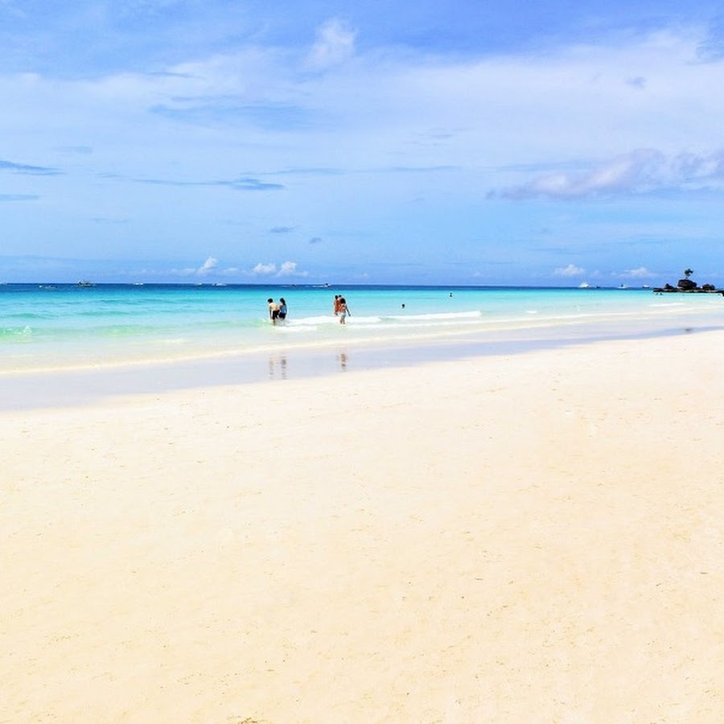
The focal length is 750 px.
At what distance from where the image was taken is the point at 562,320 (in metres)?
44.9

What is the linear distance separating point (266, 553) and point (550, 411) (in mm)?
6102

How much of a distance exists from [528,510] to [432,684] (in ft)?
9.11

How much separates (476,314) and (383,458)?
47.4m

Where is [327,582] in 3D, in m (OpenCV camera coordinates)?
(-0.23, 1.51, 5.12)

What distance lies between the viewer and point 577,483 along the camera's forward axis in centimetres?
725

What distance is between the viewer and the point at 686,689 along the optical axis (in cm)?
386

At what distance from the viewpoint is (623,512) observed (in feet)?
21.0

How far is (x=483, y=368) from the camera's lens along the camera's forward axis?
1645 centimetres

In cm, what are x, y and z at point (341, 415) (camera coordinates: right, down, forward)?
(-29, 75, 1059)

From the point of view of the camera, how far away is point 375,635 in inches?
174

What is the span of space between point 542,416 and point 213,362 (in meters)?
11.8

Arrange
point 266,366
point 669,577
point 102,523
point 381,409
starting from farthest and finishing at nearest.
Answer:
point 266,366 > point 381,409 > point 102,523 > point 669,577

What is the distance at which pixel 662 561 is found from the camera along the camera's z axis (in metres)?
5.38

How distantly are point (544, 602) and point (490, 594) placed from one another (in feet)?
1.13

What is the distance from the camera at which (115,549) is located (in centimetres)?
570

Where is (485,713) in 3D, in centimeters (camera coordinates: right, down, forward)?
(61, 173, 371)

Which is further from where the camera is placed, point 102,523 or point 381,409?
point 381,409

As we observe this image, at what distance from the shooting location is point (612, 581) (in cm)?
507

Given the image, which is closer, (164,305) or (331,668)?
(331,668)

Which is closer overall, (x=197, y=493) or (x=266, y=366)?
(x=197, y=493)

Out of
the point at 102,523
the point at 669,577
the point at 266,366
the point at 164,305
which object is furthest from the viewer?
the point at 164,305

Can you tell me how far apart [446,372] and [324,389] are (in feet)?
11.3
